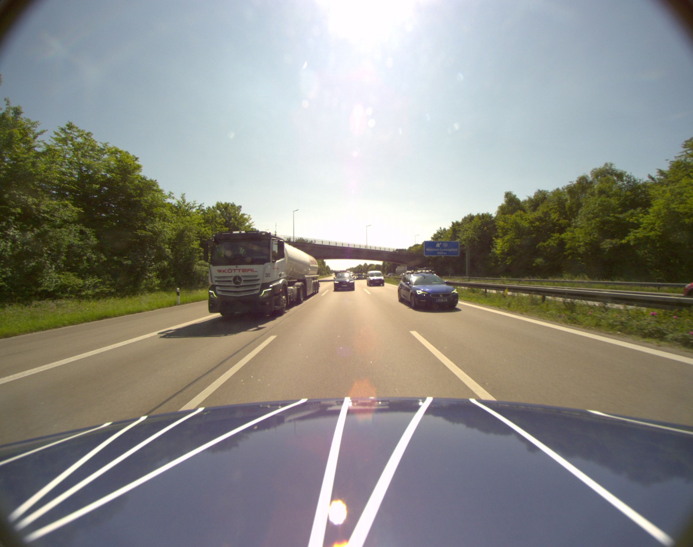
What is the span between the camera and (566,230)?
36675 millimetres

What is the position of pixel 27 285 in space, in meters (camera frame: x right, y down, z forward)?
(-13.84, 0.39, 10.50)

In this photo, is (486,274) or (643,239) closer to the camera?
(643,239)

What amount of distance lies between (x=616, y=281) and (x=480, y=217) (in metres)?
34.9

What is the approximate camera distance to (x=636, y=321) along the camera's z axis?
20.1 ft

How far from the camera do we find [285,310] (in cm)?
996

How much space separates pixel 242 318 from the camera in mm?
9841

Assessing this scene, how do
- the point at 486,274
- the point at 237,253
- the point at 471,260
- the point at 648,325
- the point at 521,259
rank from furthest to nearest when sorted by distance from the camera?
1. the point at 471,260
2. the point at 486,274
3. the point at 521,259
4. the point at 237,253
5. the point at 648,325

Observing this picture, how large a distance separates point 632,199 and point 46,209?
179 ft

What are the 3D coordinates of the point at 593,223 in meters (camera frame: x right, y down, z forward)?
(28.88, -6.16, 28.66)

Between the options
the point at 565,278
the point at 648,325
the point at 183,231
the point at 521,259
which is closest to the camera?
the point at 648,325

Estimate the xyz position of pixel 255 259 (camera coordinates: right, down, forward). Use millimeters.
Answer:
(-3903, -716, 10312)

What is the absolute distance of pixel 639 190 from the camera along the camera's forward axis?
29.7 m

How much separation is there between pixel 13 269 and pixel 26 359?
845 cm

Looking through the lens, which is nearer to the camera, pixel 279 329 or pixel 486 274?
pixel 279 329

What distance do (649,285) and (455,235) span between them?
148ft

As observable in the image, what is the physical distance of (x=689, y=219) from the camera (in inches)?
785

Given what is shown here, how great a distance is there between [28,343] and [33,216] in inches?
344

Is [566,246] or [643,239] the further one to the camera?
[566,246]

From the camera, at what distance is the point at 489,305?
10863 millimetres

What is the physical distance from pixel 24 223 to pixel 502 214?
66.8 m

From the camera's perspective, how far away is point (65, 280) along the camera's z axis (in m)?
11.9

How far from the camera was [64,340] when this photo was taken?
723 centimetres
